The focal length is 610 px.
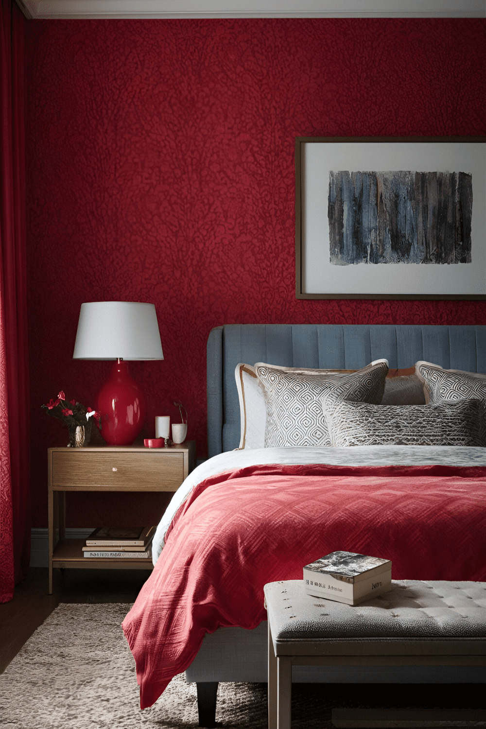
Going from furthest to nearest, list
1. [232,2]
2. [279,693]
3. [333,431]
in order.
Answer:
1. [232,2]
2. [333,431]
3. [279,693]

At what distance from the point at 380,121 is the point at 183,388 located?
1843mm

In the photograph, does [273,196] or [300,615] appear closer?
[300,615]

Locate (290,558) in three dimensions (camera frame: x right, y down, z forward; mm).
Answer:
(118, 478, 1511)

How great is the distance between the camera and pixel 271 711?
1.32 meters

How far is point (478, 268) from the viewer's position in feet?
11.2

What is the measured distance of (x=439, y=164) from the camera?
134 inches

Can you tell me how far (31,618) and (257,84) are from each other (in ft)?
9.53

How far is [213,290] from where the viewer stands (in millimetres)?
3414

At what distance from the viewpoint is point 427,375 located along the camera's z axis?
9.41ft

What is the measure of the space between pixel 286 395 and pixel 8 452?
1.29 metres

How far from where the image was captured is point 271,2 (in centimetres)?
333

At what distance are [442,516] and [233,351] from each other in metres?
1.88

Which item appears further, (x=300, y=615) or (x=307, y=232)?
(x=307, y=232)

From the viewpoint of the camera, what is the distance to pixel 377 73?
3.38 metres

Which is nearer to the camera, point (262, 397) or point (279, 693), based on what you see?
point (279, 693)

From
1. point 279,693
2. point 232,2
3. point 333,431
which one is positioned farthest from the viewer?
point 232,2

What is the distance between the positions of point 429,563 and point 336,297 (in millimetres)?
2121

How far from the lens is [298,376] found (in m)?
2.82

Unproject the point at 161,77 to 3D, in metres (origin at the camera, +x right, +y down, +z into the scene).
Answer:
(-0.45, -1.59, 3.39)

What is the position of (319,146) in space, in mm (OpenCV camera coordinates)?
(425, -1211, 3406)

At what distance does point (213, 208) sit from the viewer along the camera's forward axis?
11.2ft

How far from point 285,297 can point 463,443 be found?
1396mm
